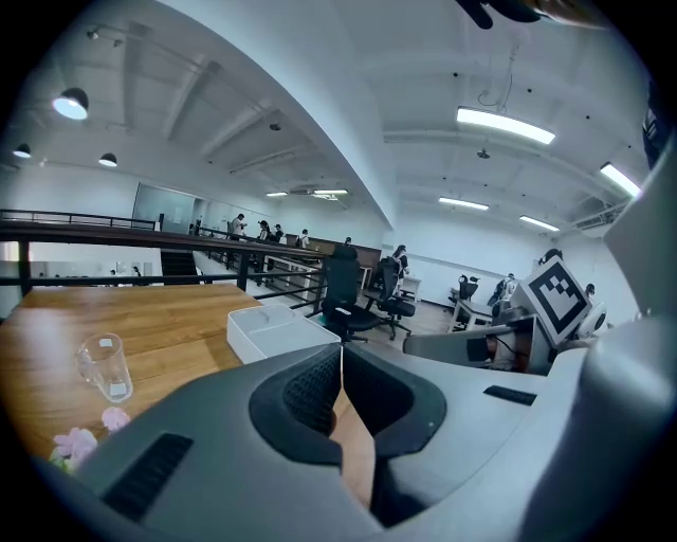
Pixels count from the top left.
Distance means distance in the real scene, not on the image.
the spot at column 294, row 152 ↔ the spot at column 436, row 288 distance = 18.2 ft
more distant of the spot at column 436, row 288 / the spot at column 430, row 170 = the spot at column 436, row 288
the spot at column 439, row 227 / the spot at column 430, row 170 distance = 6.1 ft
